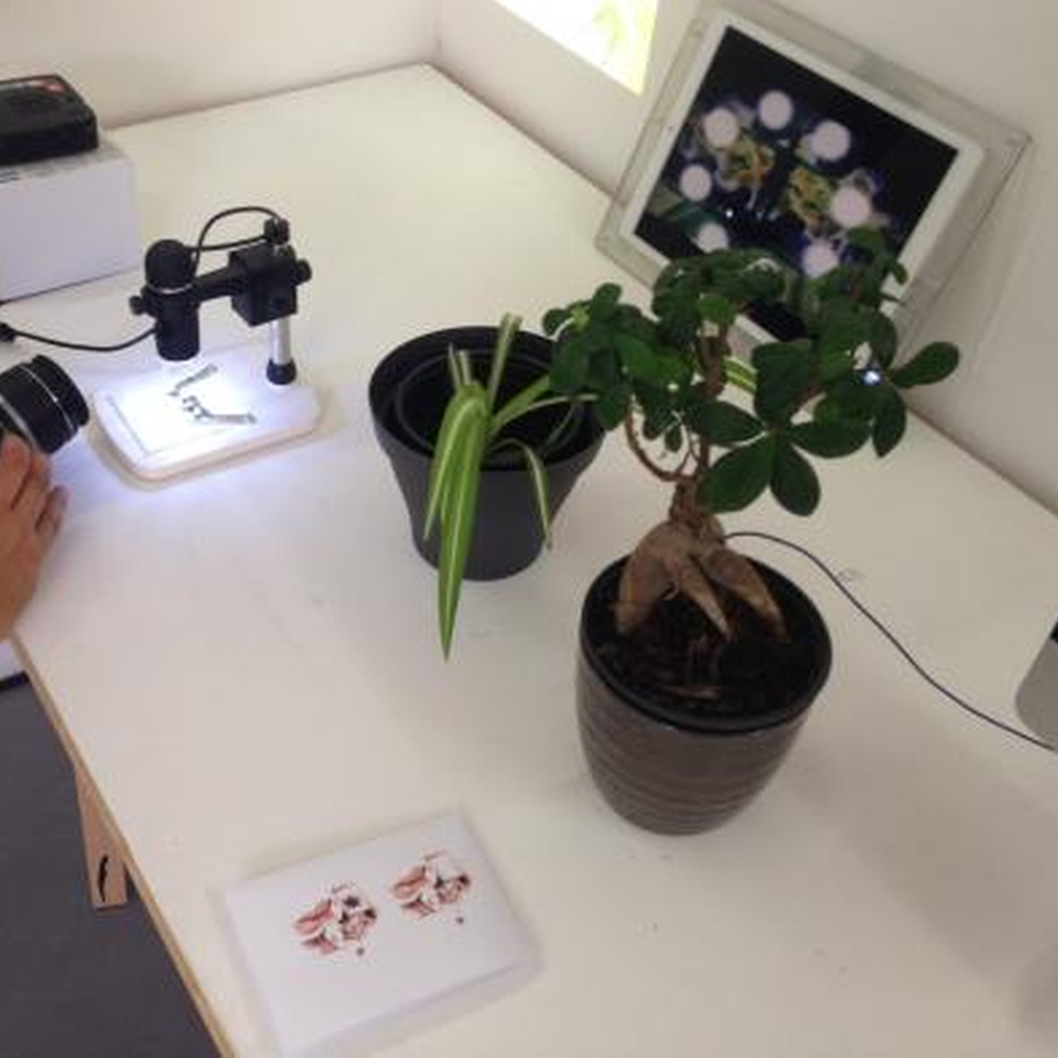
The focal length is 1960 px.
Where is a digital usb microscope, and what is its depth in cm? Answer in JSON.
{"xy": [222, 378], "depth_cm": 136.6}
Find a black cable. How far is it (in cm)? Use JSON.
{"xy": [895, 639], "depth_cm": 122.5}
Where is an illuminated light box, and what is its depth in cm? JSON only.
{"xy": [203, 413], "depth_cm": 133.2}
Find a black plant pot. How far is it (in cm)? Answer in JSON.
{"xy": [682, 741], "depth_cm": 105.1}
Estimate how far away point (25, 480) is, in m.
1.237
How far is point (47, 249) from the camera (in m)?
1.427
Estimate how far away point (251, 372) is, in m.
1.369
